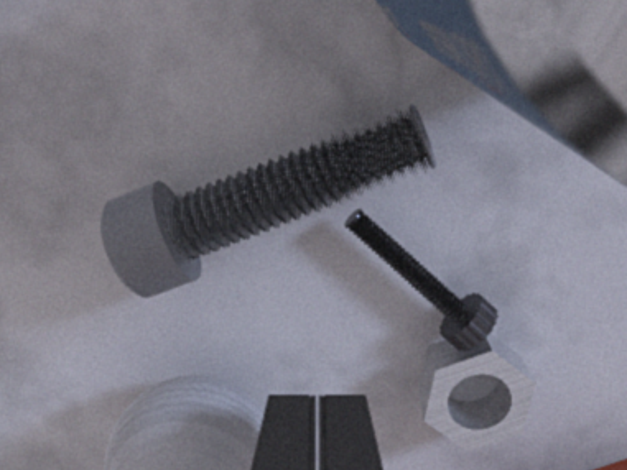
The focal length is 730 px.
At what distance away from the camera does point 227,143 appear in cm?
17.7

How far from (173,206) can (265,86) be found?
3.5 cm

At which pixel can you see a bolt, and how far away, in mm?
(250, 202), 163 mm

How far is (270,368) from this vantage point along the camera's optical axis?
19.7cm

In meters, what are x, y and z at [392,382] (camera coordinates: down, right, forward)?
(0.040, 0.021, 0.198)

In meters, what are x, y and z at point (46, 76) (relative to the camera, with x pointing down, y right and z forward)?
(-0.037, -0.062, 0.172)

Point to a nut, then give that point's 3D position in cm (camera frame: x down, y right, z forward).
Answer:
[484,411], at (4.7, 4.5, 19.4)

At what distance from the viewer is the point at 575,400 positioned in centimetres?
20.0

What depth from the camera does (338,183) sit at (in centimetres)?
16.2

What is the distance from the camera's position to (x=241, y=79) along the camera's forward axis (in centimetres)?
17.2

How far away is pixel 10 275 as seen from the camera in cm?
18.9

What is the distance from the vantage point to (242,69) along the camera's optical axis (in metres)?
0.171

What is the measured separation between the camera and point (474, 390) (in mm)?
199

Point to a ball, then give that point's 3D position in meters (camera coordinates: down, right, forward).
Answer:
(181, 454), at (0.049, -0.029, 0.162)
